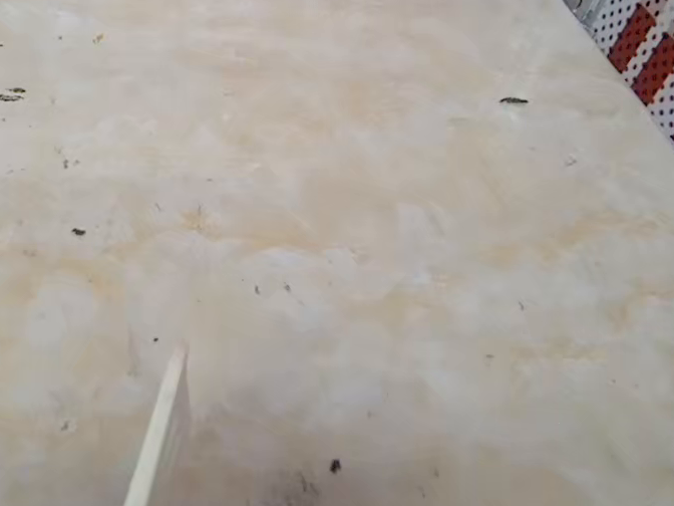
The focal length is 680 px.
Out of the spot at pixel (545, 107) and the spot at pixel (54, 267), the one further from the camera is the spot at pixel (545, 107).
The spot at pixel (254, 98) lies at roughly 29.9 cm from the camera.
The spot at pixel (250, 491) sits 19.3 cm from the camera.
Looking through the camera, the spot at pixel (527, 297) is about 26.7 cm away.
